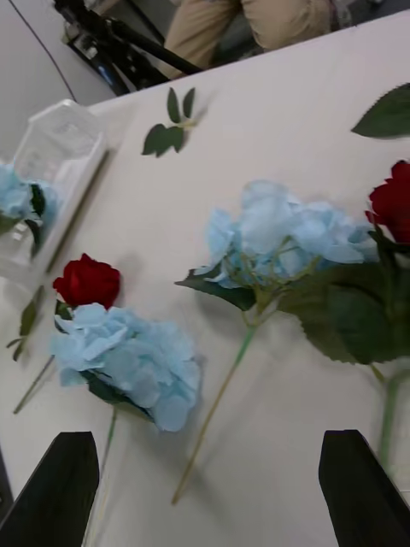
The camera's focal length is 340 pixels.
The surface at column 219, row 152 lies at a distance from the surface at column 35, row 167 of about 23.3 inches.
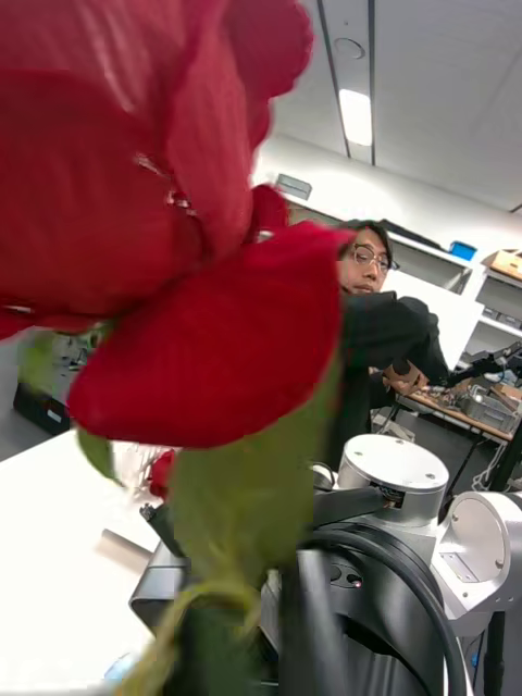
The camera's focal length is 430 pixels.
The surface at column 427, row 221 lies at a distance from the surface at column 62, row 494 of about 208.6 inches.
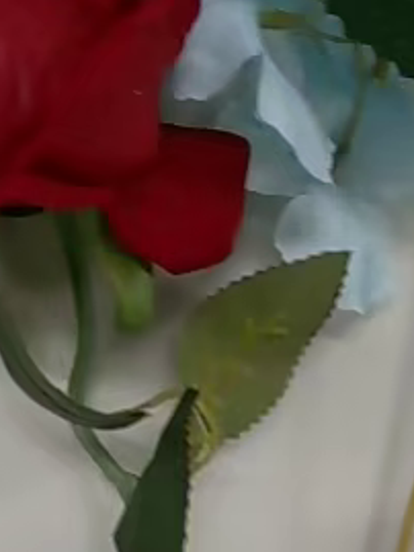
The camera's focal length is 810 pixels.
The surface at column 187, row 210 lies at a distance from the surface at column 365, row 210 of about 2.5 inches.
